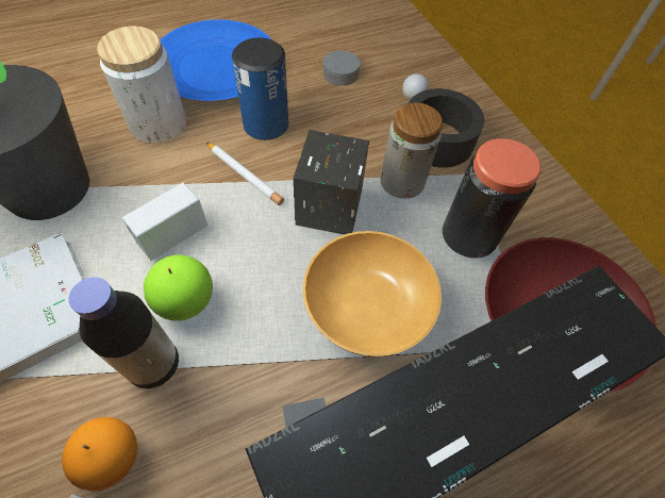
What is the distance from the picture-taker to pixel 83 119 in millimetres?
663

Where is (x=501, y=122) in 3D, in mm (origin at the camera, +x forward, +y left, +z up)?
(695, -256, 191)

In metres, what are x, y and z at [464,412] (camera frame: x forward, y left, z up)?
(0.207, -0.060, -0.074)

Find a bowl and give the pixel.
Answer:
(371,294)

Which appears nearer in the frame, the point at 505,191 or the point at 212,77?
the point at 505,191

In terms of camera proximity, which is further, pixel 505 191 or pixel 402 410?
pixel 505 191

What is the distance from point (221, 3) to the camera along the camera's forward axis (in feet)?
2.724

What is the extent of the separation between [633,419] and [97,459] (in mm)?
513

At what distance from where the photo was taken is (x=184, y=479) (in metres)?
0.425

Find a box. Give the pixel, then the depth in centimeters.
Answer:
(329, 182), 49.9 centimeters

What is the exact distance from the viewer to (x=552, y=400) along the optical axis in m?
0.211

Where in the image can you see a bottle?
[123, 333]

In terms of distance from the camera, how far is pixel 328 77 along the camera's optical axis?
2.366ft

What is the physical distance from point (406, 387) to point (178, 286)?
1.020ft

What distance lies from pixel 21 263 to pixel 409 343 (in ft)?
1.427

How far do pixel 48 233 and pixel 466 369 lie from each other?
0.537 metres

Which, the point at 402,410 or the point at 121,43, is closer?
the point at 402,410

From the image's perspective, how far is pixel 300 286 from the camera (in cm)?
53.2

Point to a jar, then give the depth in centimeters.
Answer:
[143,83], 55.7 centimeters

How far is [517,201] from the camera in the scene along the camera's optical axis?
464 millimetres

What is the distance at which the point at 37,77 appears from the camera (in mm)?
510
